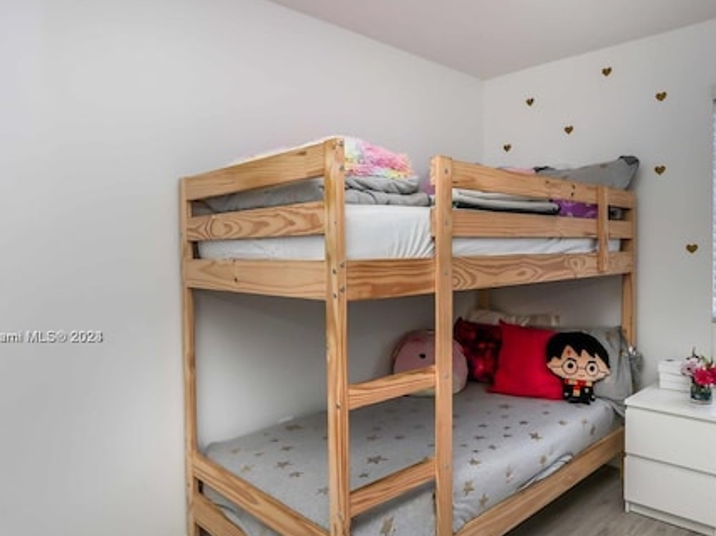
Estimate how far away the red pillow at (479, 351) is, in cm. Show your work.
Opposite edges: (476, 321), (476, 382)
Actual size ≈ 34.4 cm
Apparent size = 382 - 321 = 61 px
Focal length ≈ 550 px
Depth = focal length · actual size / apparent size = 550 · 34.4 / 61 = 310.2 cm
